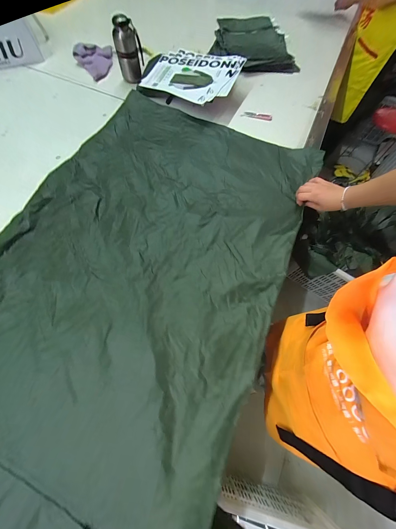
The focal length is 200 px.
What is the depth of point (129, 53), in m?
0.686
